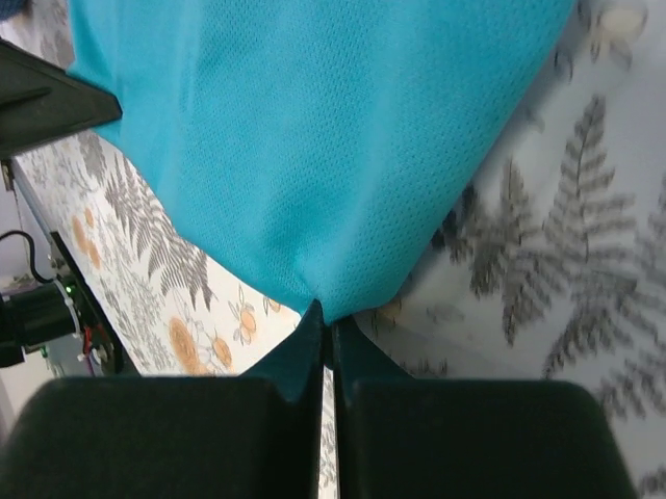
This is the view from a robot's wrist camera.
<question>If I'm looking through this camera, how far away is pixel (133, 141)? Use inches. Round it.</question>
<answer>About 9 in from the camera.</answer>
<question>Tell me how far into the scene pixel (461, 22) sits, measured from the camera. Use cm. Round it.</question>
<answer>Roughly 9 cm.</answer>
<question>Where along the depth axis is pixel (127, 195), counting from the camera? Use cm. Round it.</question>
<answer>Depth: 28 cm.</answer>
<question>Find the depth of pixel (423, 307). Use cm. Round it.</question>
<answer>Roughly 13 cm.</answer>
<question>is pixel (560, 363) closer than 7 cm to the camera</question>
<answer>no</answer>
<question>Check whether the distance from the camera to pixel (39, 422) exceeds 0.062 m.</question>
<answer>no</answer>
